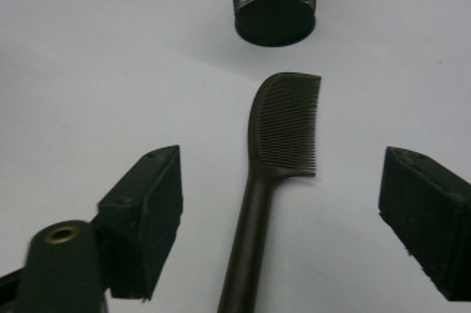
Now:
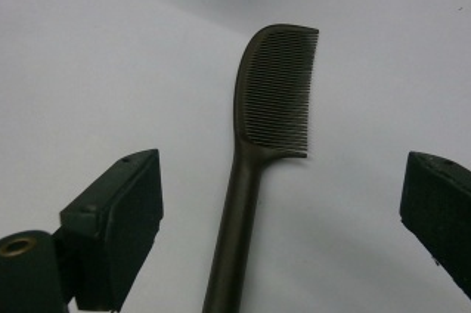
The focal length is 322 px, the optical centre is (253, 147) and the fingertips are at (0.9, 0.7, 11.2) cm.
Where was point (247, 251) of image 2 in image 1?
[261, 259]
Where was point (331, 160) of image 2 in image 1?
[338, 180]
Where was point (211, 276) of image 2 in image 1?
[226, 282]
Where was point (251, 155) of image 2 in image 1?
[264, 173]
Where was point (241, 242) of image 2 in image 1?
[255, 249]
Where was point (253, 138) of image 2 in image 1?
[266, 159]
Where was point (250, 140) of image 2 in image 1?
[263, 161]
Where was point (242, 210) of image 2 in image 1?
[256, 219]
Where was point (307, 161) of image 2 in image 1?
[316, 181]
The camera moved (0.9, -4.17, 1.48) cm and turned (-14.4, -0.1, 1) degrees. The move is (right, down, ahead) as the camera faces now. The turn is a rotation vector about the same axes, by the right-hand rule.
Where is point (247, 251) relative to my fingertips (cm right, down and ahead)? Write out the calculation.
In image 1: (261, 259)
Lens distortion: small
Corrected for the turn = (261, 259) rotated by (14.4, 0.1, -1) degrees = (262, 174)
Disparity in y = 174 - 251 = -77 px
Pixels from centre = 174 - 147 = 27 px
Depth = (focal length * move down - pixels from centre * move ahead) / disparity = (322 * (-4.17) - 27 * 1.48) / (-77) = (-1342.74 - 39.96) / (-77) = -1382.7 / (-77) = 18.0 cm
Right of the camera = (x - centre x) * depth / focal length = (247 - 253) * 18.0 / 322 = -0.3 cm
Down from the camera = (y - centre y) * depth / focal length = (251 - 147) * 18.0 / 322 = 5.8 cm
From the fingertips = (right, down, depth) - fingertips = (-0.3, 5.8, 18.0) - (0.9, 0.7, 11.2) = (-1.2, 5.1, 6.8) cm
Between the fingers? no
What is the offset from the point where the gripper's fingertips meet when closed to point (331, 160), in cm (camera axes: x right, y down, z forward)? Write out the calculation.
In image 1: (338, 180)
Lens distortion: small
Corrected for the turn = (338, 180) rotated by (14.4, 0.1, -1) degrees = (339, 97)
Disparity in y = 97 - 160 = -63 px
Pixels from centre = 97 - 147 = -50 px
Depth = (focal length * move down - pixels from centre * move ahead) / disparity = (322 * (-4.17) - (-50) * 1.48) / (-63) = (-1342.74 - (-74)) / (-63) = -1268.74 / (-63) = 20.1 cm
Right of the camera = (x - centre x) * depth / focal length = (331 - 253) * 20.1 / 322 = 4.9 cm
Down from the camera = (y - centre y) * depth / focal length = (160 - 147) * 20.1 / 322 = 0.8 cm
From the fingertips = (right, down, depth) - fingertips = (4.9, 0.8, 20.1) - (0.9, 0.7, 11.2) = (4.0, 0.1, 8.9) cm
Between the fingers? no
